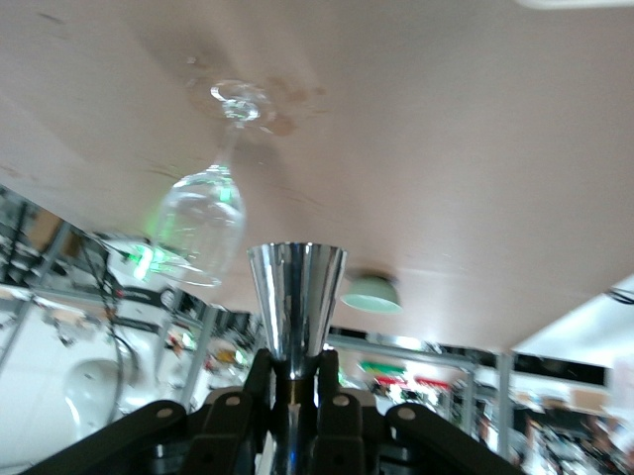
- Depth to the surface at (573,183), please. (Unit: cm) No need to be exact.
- 43 centimeters
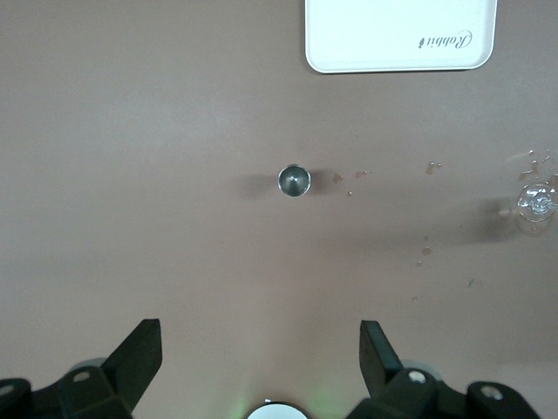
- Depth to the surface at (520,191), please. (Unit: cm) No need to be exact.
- 60 centimeters
